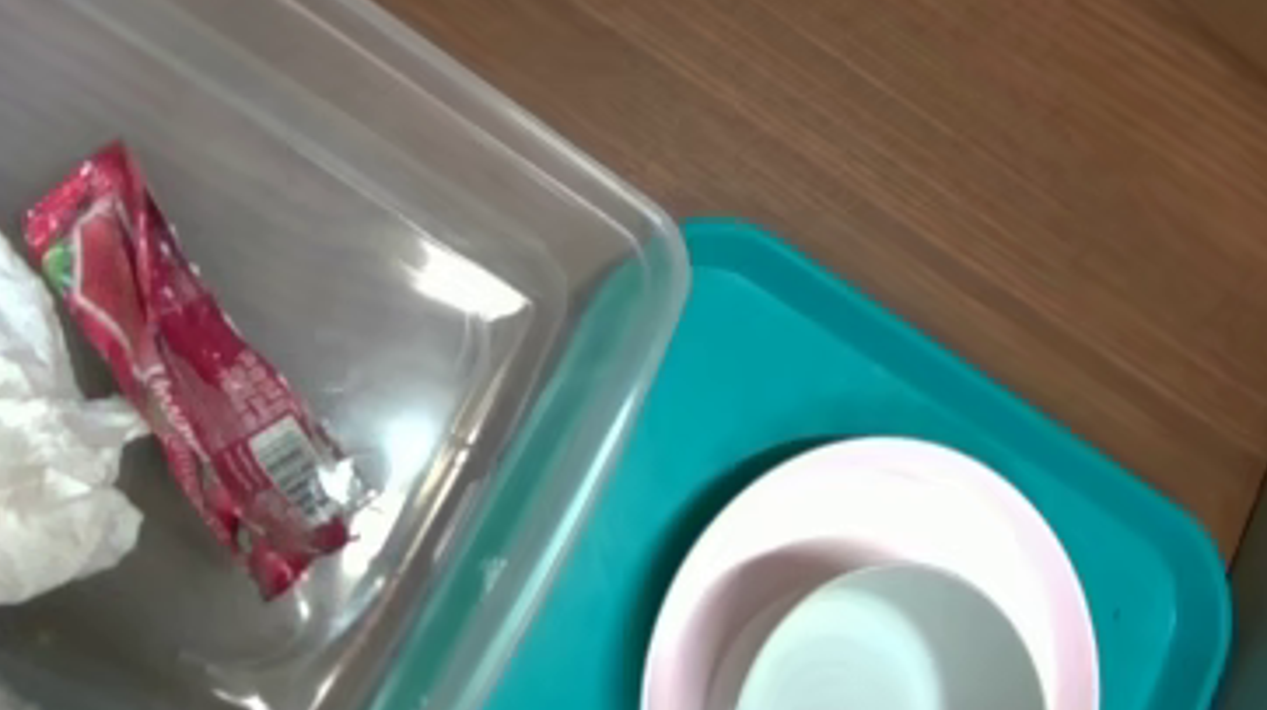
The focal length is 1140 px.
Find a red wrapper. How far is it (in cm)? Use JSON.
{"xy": [260, 466], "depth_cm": 33.8}
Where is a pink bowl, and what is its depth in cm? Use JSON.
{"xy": [876, 501], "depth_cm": 41.7}
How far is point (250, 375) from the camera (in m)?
0.34
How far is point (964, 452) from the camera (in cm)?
44.4
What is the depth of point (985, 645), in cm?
40.7
